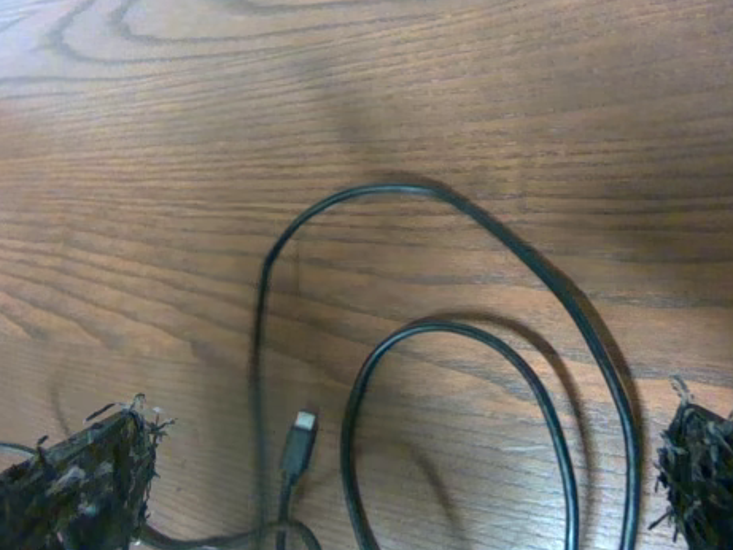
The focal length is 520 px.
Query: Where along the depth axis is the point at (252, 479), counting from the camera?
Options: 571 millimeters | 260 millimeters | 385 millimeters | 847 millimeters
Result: 260 millimeters
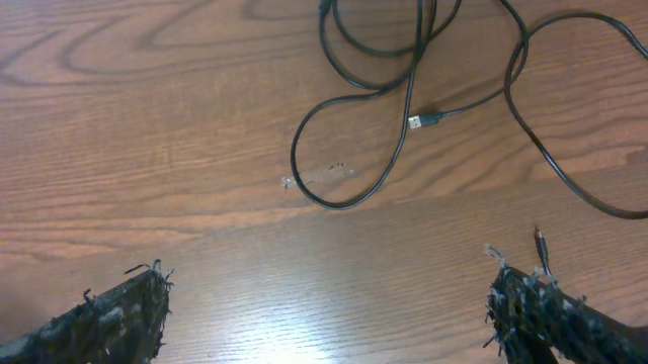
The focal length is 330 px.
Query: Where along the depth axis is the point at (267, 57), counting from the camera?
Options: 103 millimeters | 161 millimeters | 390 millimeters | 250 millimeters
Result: 390 millimeters
